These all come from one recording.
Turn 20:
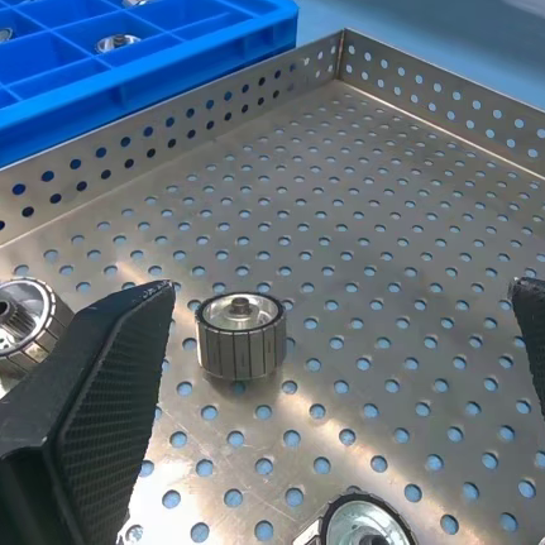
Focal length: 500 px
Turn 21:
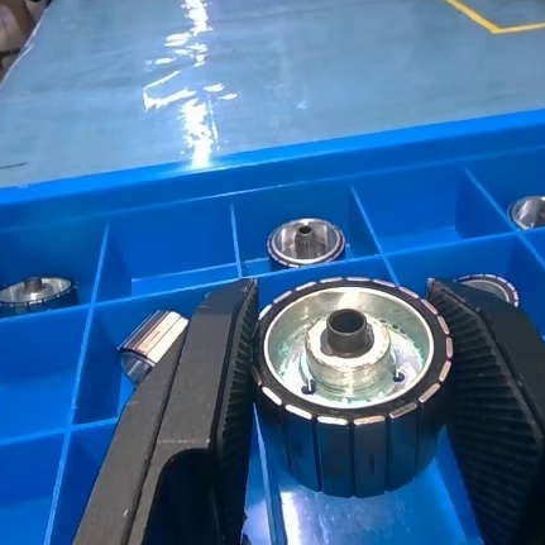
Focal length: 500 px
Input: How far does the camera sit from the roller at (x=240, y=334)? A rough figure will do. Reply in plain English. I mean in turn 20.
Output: Looks like 19 cm.
